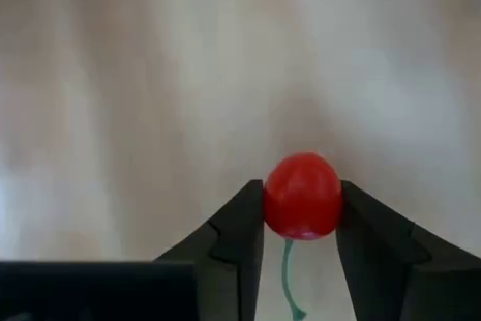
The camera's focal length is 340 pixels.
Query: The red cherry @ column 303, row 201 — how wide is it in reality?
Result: 22 millimeters
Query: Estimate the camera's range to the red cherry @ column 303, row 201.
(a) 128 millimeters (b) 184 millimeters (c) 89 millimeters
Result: (c)
